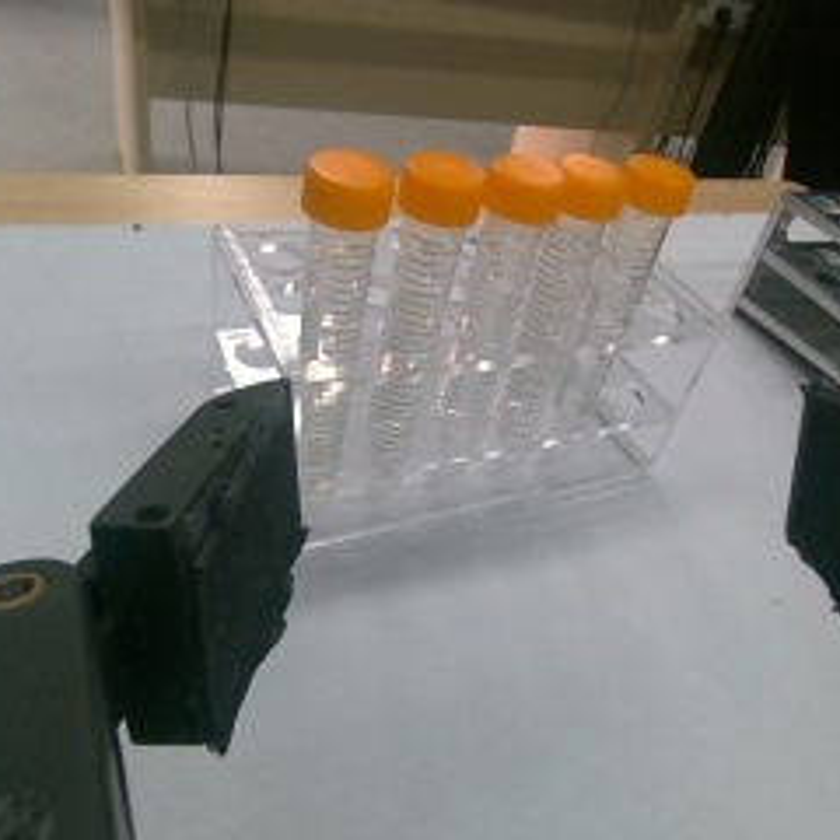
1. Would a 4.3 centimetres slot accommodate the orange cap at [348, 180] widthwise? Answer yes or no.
yes
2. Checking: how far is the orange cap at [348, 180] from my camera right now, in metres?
Somewhere near 0.171 metres.
